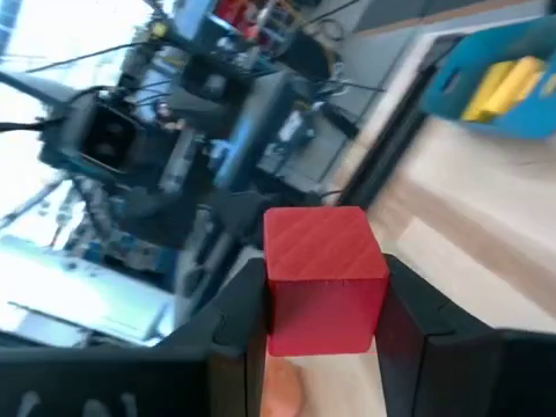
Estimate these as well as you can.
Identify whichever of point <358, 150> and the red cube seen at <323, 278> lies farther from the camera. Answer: Point <358, 150>.
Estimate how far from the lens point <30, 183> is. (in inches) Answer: 161.0 inches.
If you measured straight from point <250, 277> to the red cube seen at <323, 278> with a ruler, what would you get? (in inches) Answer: 0.7 inches.
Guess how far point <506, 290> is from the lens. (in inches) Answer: 13.0 inches.
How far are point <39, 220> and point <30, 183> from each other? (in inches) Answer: 16.7 inches.
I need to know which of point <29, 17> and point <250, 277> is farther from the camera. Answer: Point <29, 17>.
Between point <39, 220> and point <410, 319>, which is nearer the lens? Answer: Point <410, 319>.
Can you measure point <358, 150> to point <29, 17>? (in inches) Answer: 166.0 inches.
